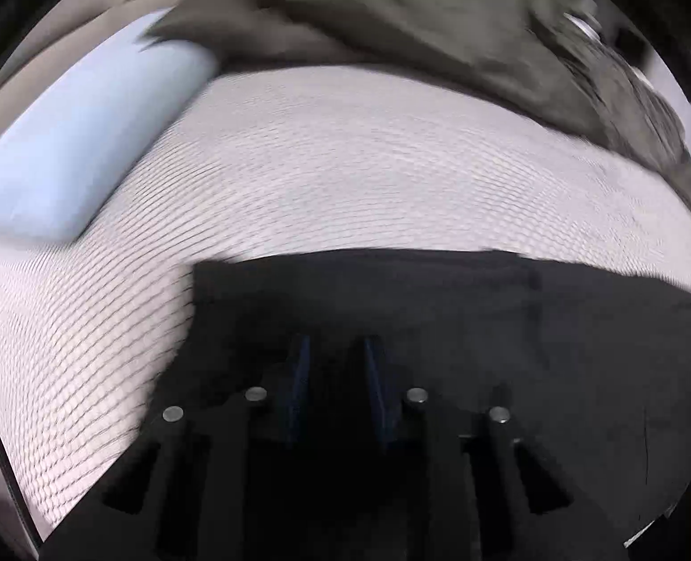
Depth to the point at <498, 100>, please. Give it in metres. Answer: Approximately 0.301m.
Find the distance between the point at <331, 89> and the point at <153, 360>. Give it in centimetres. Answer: Approximately 34.3cm.
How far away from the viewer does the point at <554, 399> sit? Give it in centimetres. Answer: 10.6cm, roughly.
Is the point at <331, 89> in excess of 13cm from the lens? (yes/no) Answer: Yes.
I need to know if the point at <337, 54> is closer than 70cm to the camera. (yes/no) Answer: Yes.
